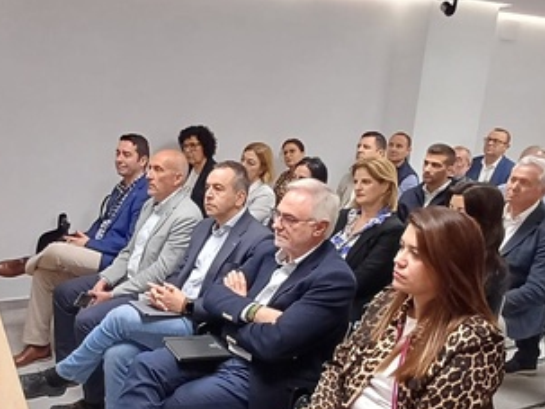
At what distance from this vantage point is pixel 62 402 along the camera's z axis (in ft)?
8.83

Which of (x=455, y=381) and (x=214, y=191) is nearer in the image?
(x=455, y=381)

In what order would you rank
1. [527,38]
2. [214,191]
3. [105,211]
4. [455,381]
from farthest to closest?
[527,38] → [105,211] → [214,191] → [455,381]

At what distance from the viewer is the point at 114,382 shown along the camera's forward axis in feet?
7.06

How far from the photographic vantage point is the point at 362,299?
2.61m

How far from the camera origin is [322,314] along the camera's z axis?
187 centimetres

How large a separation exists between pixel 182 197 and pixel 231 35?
2.39 meters

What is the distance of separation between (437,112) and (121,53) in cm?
297

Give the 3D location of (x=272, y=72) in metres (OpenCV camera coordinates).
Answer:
(-0.04, -1.13, 5.19)

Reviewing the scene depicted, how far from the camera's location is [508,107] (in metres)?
6.93

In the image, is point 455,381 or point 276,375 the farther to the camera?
point 276,375

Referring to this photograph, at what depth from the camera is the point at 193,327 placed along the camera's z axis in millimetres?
2327

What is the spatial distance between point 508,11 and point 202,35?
346 centimetres

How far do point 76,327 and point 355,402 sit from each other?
5.08 ft

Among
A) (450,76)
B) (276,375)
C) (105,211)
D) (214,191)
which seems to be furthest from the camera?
(450,76)

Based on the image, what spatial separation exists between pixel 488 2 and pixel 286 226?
14.6 ft

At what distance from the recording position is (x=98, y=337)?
2320 millimetres

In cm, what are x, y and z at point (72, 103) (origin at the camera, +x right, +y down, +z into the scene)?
(-155, -76, 428)

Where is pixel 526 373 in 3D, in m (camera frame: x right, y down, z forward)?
(1.51, 1.05, 3.66)

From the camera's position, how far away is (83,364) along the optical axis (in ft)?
7.76

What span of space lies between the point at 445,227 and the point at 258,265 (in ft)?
3.19

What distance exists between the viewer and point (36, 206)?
168 inches

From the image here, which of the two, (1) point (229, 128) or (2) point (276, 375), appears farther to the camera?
(1) point (229, 128)
